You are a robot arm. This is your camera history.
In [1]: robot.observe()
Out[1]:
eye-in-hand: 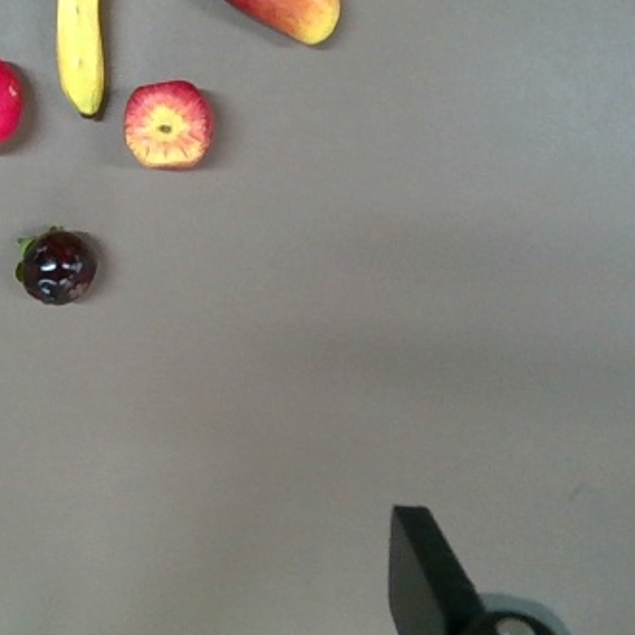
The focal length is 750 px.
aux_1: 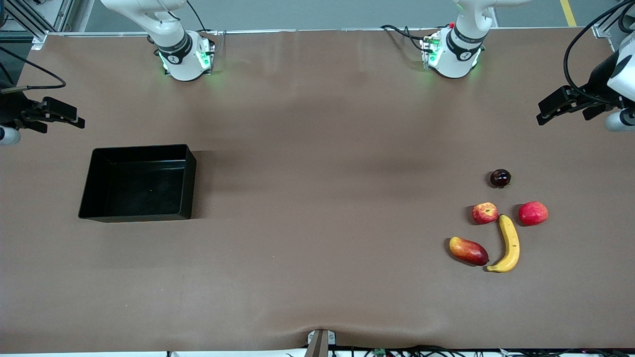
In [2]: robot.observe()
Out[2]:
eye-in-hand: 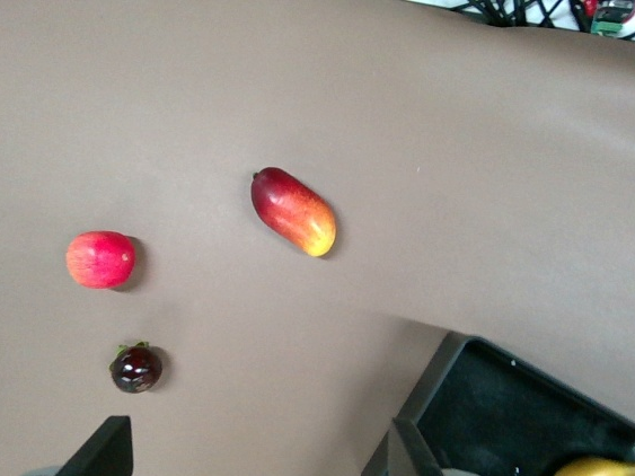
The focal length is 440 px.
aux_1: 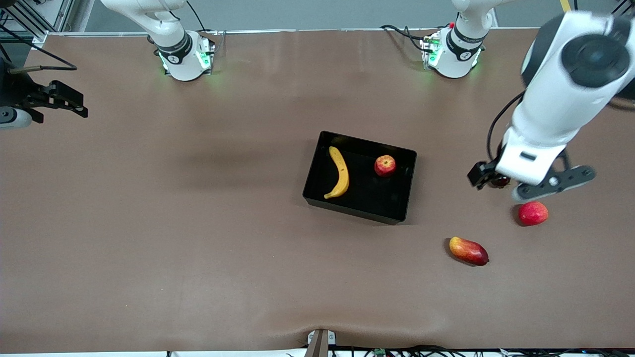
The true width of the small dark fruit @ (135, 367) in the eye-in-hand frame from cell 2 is 5.9 centimeters.
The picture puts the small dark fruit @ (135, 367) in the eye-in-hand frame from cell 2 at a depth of 53.5 centimeters.
